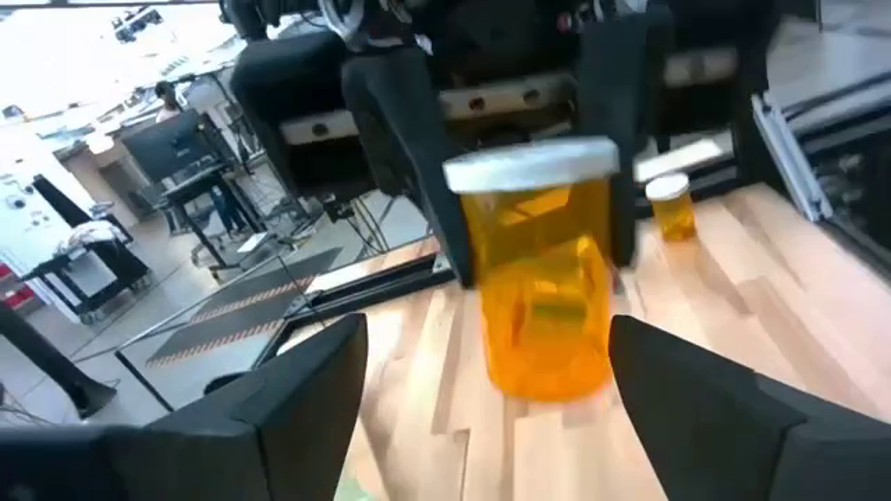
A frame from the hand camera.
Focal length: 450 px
**Question:** left or right of the gripper, the orange medicine bottle located at (542, 306)?
**Answer:** right

**Question:** How far ahead, along the approach direction, is the orange medicine bottle located at (542, 306) from the gripper fingers? Use m.
**Answer:** 0.008 m

**Question:** wrist camera vertical offset from the gripper axis to the orange medicine bottle located at (542, 306)
Use m.
**Answer:** up by 0.003 m

